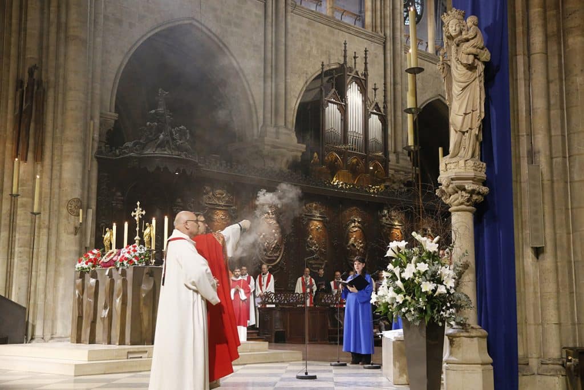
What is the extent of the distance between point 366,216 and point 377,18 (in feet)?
22.4

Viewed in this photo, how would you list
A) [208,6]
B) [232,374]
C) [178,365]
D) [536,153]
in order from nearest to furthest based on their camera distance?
[178,365] → [536,153] → [232,374] → [208,6]

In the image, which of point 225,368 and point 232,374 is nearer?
point 225,368

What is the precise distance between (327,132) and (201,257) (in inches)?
575

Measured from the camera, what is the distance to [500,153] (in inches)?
268

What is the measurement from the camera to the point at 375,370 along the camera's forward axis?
9.91 m

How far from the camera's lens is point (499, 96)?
6.94m

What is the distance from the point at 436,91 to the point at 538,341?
61.6 feet

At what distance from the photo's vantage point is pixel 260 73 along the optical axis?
64.2 feet

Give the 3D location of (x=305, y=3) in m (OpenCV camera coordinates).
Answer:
(0.41, -5.86, 22.17)

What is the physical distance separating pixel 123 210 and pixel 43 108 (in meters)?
2.72

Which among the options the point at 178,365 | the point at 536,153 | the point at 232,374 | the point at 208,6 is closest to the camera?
the point at 178,365

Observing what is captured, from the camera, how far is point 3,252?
1344cm

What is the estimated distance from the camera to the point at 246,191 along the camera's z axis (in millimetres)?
17766

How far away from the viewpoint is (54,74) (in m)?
14.2

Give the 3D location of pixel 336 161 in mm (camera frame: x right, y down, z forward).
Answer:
(1276, -959, 20609)

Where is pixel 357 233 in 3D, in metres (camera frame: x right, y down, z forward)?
(1.81, 1.06, 20.06)

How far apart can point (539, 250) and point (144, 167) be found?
9.98m

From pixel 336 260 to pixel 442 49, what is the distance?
12.8 m

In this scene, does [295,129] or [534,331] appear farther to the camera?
[295,129]

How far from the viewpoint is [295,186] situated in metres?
18.5

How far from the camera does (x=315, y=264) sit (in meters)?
19.0

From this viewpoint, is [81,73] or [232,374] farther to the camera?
[81,73]
